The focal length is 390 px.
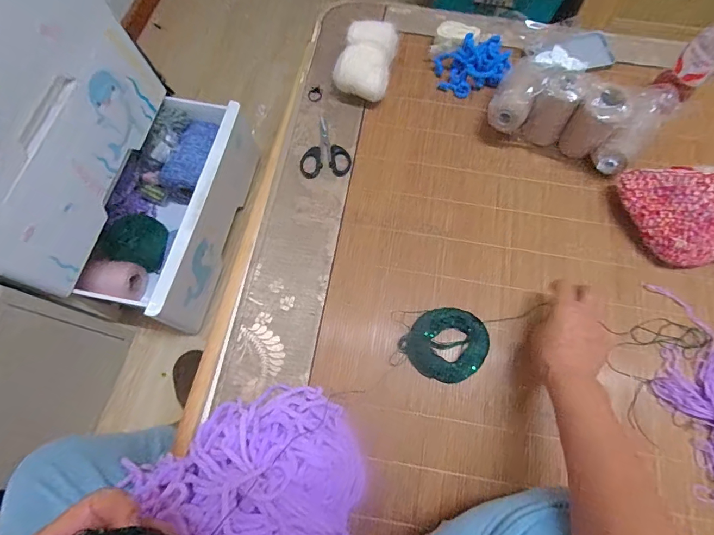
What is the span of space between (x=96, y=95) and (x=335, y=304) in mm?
730

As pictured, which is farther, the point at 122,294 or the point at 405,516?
the point at 122,294

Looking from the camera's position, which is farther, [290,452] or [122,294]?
[122,294]

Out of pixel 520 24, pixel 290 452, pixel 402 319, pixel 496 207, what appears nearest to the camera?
pixel 290 452

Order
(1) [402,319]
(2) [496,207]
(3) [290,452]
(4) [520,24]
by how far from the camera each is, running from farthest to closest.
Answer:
(4) [520,24]
(2) [496,207]
(1) [402,319]
(3) [290,452]

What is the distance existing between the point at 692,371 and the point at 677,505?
160mm

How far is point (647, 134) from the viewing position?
0.524 meters

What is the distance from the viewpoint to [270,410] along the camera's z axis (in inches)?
18.14

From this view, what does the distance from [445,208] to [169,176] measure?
779 millimetres

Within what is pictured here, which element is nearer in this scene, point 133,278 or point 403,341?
point 403,341

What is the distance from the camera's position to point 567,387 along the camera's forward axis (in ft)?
1.196

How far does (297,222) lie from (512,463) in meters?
0.430

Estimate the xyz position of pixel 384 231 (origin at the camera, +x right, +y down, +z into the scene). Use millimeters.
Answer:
(42, -54, 577)

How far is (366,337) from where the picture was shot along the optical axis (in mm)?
524

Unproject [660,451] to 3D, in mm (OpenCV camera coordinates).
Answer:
(367, 222, 454)

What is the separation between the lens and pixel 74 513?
262 mm

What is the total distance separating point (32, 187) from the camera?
2.495 feet

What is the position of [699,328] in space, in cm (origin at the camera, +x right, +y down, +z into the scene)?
(45.7, 8.2, 49.6)

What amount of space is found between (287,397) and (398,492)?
17.1 cm

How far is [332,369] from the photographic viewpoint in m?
0.514

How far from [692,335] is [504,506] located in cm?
35.8

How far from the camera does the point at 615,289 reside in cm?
52.3

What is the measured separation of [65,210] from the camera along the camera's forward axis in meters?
0.827
